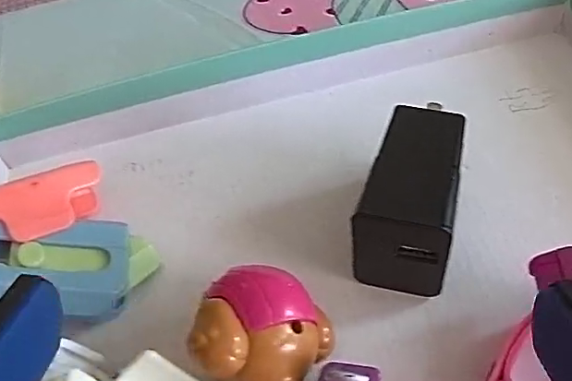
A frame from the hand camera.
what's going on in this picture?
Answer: a black usb charger sits in a shallow white box with a mint-coloured rim, alongside a brown and pink toy and some other colourful plastic bits, with dark blue gripper tips at the edges.
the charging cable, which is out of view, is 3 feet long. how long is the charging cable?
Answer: 3 feet
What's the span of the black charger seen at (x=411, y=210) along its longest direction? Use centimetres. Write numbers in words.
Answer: six centimetres
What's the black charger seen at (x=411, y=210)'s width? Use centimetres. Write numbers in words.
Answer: three centimetres
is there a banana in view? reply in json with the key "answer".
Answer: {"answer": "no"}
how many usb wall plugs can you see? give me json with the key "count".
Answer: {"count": 1}
